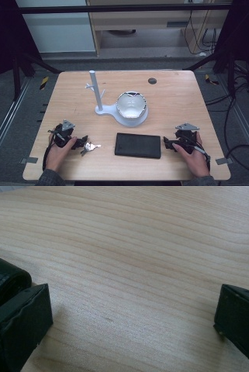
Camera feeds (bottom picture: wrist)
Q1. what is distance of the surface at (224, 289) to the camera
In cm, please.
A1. 7.4

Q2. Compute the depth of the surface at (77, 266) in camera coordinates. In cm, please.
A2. 11.0

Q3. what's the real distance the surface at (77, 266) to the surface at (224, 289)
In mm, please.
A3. 83

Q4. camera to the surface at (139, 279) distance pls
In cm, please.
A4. 10.7

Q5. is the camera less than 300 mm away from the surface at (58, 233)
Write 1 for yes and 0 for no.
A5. 1

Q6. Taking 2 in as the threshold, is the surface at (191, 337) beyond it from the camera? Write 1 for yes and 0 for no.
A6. 1

